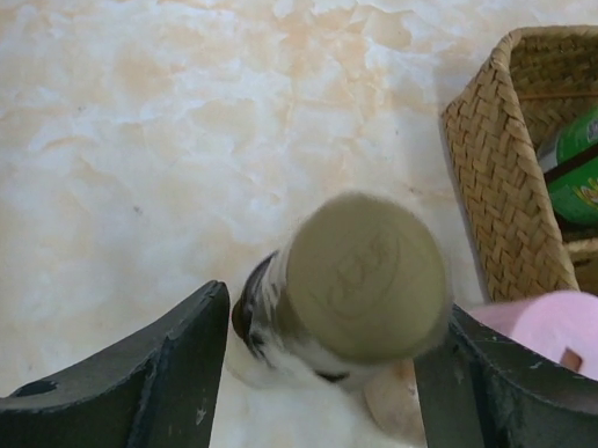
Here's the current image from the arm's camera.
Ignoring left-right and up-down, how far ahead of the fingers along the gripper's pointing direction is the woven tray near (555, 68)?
6.1 inches
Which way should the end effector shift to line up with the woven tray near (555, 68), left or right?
right
